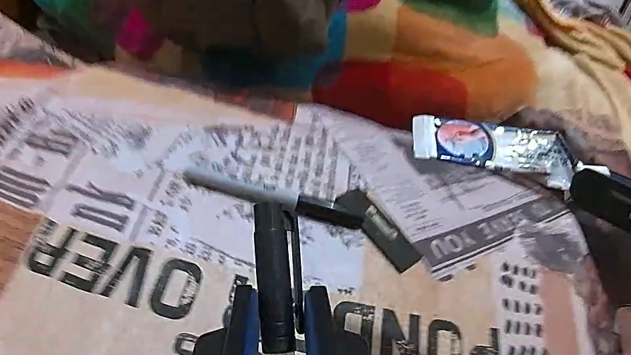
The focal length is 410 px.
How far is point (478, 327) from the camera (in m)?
0.254
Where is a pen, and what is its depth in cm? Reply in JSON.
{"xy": [321, 210], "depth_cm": 29.4}
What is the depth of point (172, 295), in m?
0.238
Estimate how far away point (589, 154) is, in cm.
38.9
